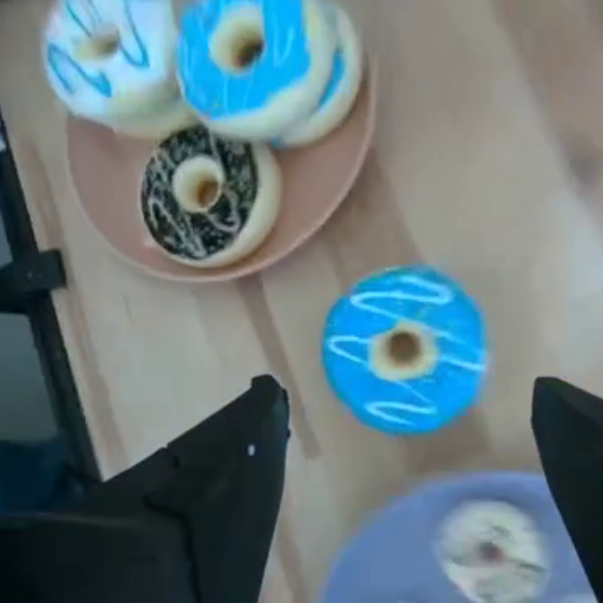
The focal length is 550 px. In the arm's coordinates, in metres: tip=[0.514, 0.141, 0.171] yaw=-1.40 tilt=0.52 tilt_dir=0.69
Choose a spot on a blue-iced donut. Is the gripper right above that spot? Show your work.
Blue-iced donut: pixel (406, 349)
Where the gripper would land: (473, 370)
Error right in the picture ≈ -0.033 m
Error up in the picture ≈ 0.010 m
Picture right, in the arm's axes = (cos(yaw), sin(yaw)) = (cos(-1.40), sin(-1.40)) = (0.170, -0.985)
Picture up, in the arm's axes = (-sin(yaw), cos(yaw)) = (0.985, 0.170)
Move = error right × picture right + error up × picture up = -0.033 × (0.170, -0.985) + 0.010 × (0.985, 0.170) = (0.004, 0.034) m
New position = tip + move = (0.514, 0.141) + (0.004, 0.034) = (0.518, 0.175) m
Length of the move = √(0.004² + 0.034²) = 0.034 m
Lined up (within 0.02 m)? 0.034 ≥ 0.02, so no
